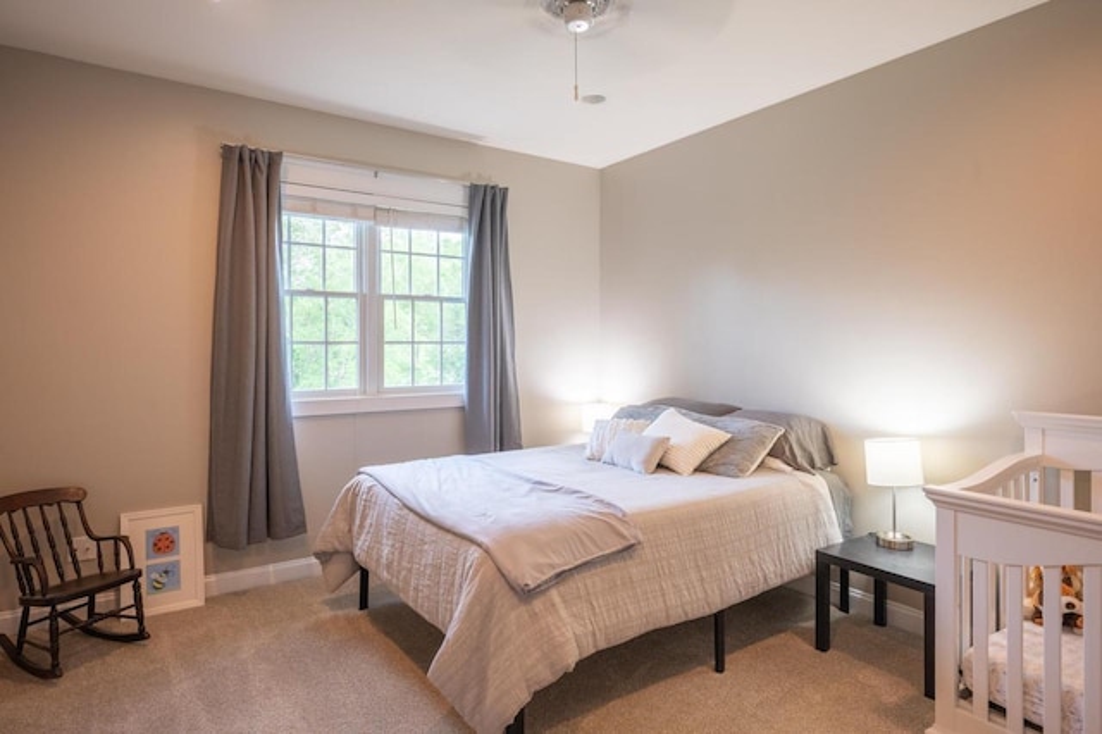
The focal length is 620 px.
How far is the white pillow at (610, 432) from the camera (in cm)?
347.9
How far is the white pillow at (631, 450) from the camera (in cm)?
314.1
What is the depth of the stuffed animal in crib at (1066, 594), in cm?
209.8
